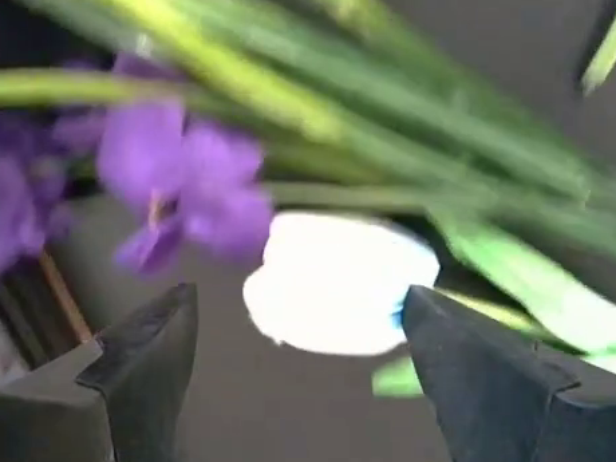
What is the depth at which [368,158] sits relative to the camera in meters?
0.091

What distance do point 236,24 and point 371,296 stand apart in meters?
0.062

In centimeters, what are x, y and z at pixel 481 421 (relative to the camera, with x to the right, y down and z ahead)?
(3.0, 3.3, 7.7)

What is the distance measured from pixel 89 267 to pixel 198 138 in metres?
0.076

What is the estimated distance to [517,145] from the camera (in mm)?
93

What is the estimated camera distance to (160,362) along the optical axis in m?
0.076

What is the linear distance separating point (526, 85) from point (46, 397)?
0.115 metres

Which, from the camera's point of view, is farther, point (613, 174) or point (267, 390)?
point (267, 390)

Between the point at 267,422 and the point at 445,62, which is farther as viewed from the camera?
the point at 267,422

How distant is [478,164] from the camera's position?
9.5 centimetres

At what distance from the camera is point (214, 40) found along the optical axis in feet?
0.265

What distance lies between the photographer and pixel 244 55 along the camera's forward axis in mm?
83

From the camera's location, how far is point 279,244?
9.9cm

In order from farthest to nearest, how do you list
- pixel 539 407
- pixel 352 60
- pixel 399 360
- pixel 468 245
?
pixel 399 360 → pixel 468 245 → pixel 352 60 → pixel 539 407

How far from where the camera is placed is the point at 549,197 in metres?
0.100

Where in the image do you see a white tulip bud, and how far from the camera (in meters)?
[334, 284], 0.097 meters

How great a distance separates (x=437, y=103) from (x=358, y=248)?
0.033 m

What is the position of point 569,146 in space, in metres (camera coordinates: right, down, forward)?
(0.064, -0.021, 0.113)
